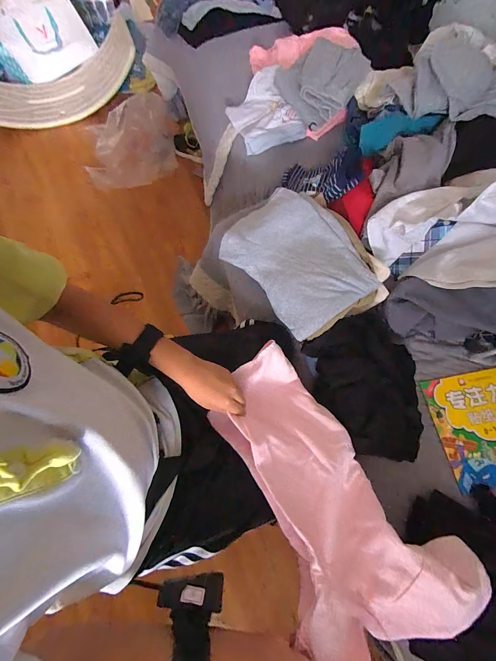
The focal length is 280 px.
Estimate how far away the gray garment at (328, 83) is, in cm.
70.7
